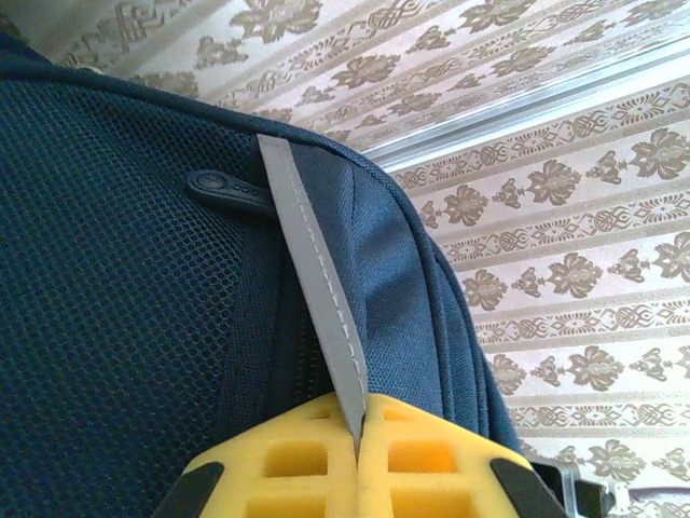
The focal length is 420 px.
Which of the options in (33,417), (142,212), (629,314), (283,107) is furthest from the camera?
(629,314)

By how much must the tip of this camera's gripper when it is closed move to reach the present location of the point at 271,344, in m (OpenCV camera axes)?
(-0.020, -0.014, 0.005)

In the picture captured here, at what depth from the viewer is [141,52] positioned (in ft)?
1.02

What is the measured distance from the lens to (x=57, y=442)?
81 millimetres

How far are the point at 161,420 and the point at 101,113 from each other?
0.08 meters

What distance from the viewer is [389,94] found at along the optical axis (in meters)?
0.50

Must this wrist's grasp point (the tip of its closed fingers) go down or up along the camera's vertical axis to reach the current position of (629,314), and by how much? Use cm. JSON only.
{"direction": "down", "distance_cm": 4.4}

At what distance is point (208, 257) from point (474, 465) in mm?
77

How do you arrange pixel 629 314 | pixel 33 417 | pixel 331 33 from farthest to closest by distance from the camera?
1. pixel 629 314
2. pixel 331 33
3. pixel 33 417

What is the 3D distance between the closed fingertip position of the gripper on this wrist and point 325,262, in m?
0.03

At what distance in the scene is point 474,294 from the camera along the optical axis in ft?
2.29

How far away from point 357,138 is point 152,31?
38.6 cm

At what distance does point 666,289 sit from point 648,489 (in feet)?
0.96

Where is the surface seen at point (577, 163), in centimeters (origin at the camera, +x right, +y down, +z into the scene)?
(33.4, -14.1, 60.9)

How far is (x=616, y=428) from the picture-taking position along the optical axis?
616mm

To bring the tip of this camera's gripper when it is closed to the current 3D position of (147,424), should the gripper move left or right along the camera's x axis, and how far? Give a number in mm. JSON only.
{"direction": "left", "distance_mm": 44}

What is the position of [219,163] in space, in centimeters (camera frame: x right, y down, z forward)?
(-3.6, -2.7, 11.6)

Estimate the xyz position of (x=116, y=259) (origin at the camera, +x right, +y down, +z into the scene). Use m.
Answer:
(-0.055, 0.000, 0.098)

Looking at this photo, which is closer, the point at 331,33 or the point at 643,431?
the point at 331,33

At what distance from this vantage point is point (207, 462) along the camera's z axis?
6.3 centimetres

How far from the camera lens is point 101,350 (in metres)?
0.09

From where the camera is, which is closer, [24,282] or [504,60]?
[24,282]

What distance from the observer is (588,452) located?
637mm

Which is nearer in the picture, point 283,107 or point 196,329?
point 196,329

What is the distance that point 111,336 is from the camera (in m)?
0.09

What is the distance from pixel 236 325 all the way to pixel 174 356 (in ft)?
0.05

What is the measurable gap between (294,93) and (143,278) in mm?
387
